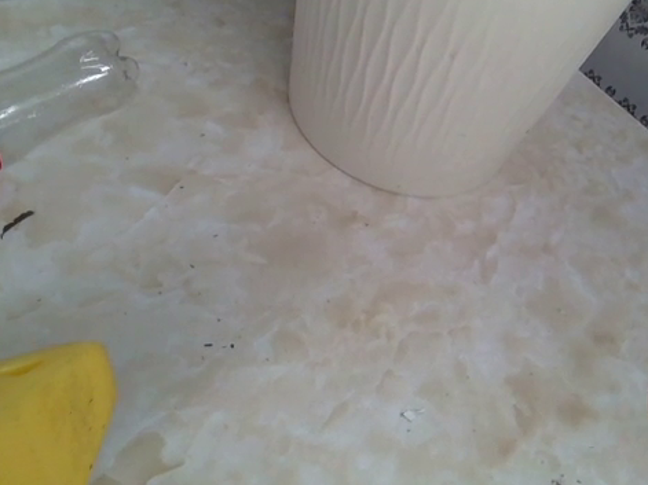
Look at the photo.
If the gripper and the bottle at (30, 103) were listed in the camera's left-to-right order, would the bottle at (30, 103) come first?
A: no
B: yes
B
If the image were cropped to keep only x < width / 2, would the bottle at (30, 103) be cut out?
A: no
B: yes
A
